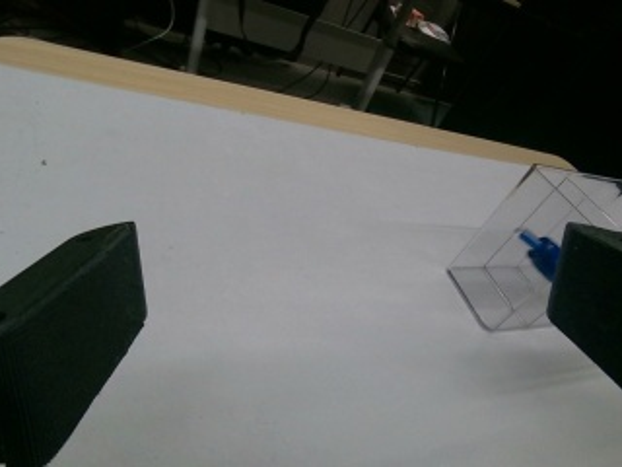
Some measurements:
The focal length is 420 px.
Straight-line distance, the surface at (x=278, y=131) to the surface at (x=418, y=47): 166.7 centimeters.
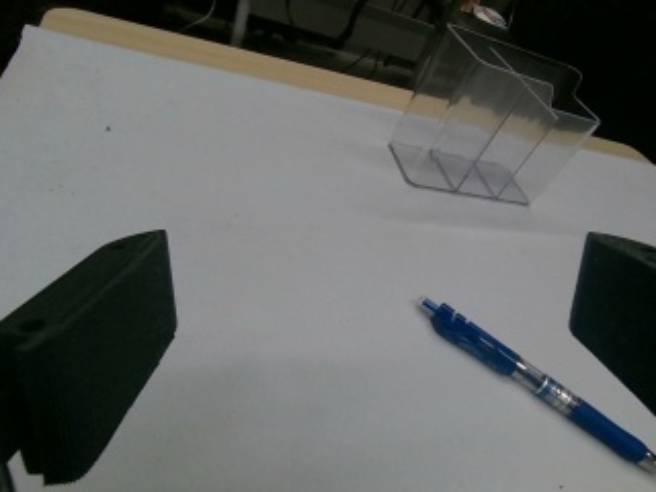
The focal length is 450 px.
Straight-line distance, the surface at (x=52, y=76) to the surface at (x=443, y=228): 27.6 centimeters.
